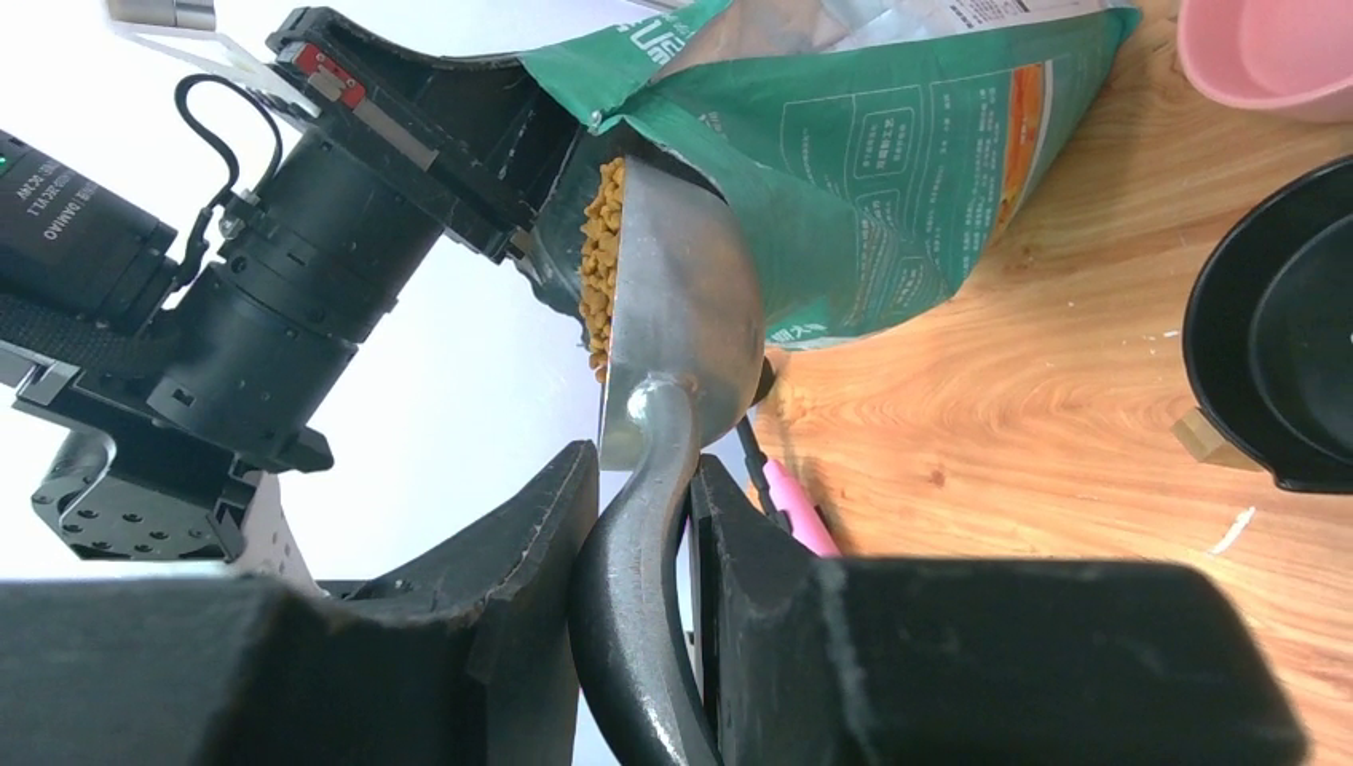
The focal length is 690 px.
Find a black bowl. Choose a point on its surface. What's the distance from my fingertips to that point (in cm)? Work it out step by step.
Where the fingertips would meet: at (642, 462), depth ~ 14.9 cm
Black bowl: at (1270, 302), depth ~ 29.6 cm
Ahead = object depth - fingertip depth = 29.6 - 14.9 = 14.7 cm
Right of the fingertips ~ 26.9 cm
Down from the fingertips ~ -5.1 cm
Total distance = sqrt(ahead**2 + right**2 + down**2) = sqrt(14.7**2 + 26.9**2 + (-5.1)**2) = 31.1 cm
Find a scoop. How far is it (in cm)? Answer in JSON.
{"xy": [688, 319], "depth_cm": 16.0}
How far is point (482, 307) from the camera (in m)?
0.81
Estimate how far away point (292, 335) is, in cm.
23.2
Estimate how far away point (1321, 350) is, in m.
0.28
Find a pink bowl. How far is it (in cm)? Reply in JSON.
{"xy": [1266, 48], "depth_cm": 31.6}
